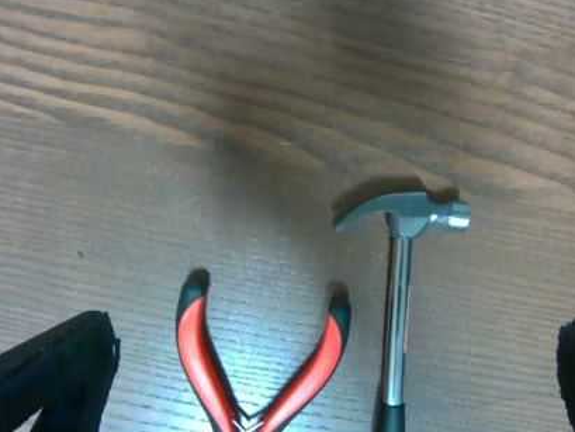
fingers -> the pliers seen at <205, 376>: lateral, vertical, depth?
60 millimeters to the left, then 101 millimeters down, then 77 millimeters forward
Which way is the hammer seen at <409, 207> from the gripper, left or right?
right
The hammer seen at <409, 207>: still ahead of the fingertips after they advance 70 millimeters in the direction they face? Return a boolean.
true
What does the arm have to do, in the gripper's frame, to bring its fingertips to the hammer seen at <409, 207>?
36 millimeters to the right, then 41 millimeters down, then 128 millimeters forward
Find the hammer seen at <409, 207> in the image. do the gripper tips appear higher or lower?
lower
